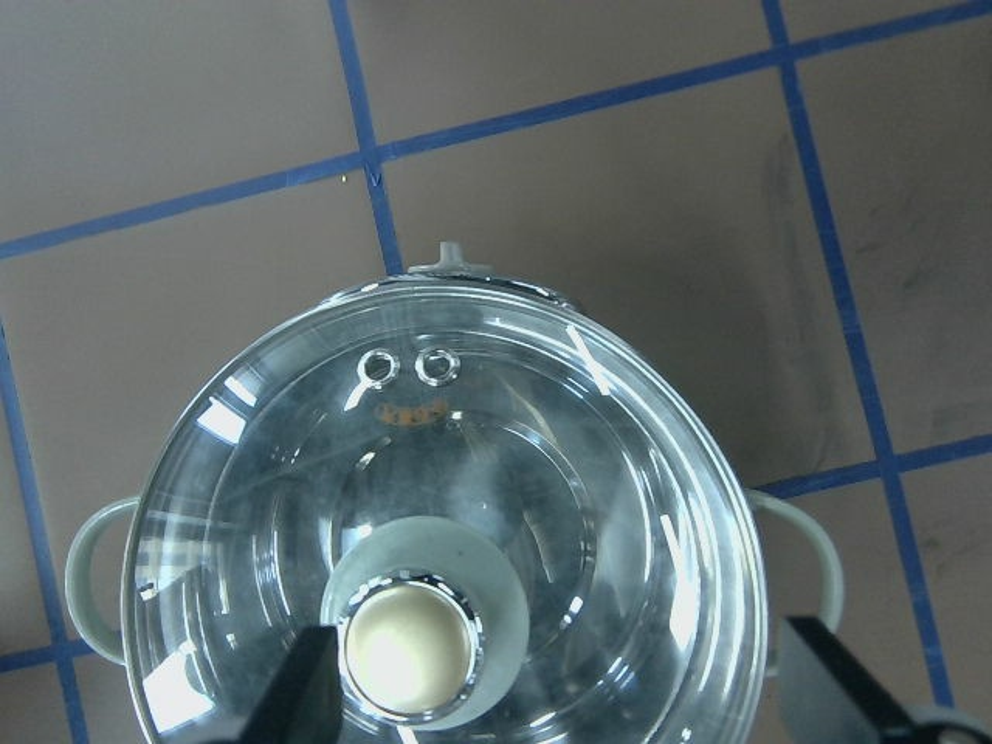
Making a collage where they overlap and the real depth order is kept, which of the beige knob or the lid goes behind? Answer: The lid
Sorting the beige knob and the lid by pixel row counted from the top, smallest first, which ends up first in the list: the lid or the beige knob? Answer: The lid
